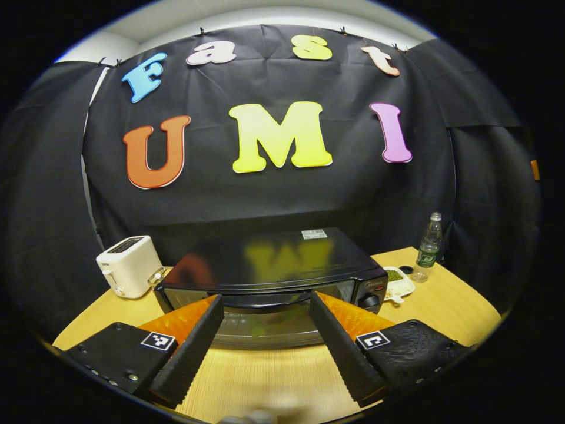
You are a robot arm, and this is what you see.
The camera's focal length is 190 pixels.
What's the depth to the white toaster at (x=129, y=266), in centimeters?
34.4 cm from the camera.
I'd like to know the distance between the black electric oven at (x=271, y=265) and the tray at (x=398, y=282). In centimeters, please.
~34.7 cm
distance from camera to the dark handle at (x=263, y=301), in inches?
The camera is 6.8 in from the dark handle at (x=263, y=301).
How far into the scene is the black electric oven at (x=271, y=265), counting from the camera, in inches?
9.9 in.
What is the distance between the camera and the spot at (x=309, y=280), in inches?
8.1 in or so.
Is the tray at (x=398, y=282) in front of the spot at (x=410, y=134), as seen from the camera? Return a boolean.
True
